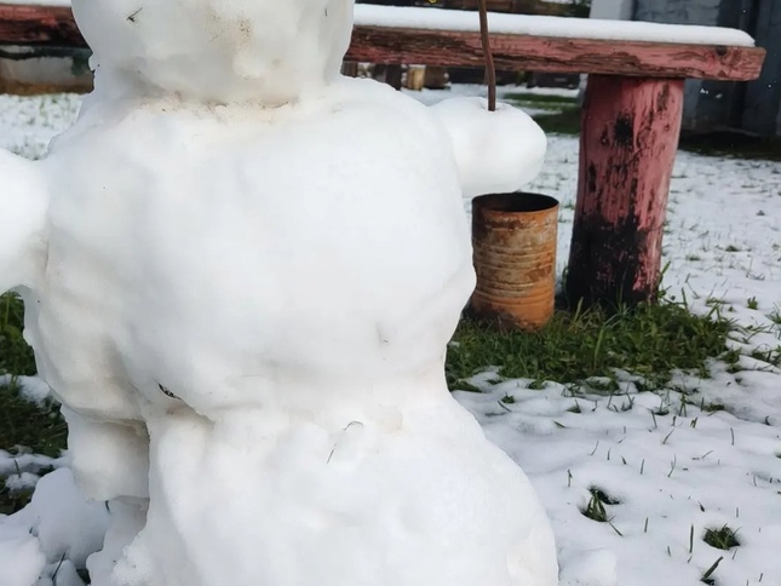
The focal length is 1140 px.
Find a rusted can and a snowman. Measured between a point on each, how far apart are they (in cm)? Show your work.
Rusted can: pixel (515, 259), depth ≈ 151.3 cm
Snowman: pixel (268, 355), depth ≈ 78.7 cm
Offset in the image plane ≈ 34.0 cm
Depth offset = 151.3 - 78.7 = 72.6 cm
Straight-line distance = √(offset in the image plane² + depth offset²) = √(34.0² + 72.6²) = 80.2 cm
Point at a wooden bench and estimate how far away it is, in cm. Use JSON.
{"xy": [378, 34], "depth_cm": 148.5}
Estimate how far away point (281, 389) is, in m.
0.803
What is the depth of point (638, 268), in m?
1.618
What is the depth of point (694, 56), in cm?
153.4
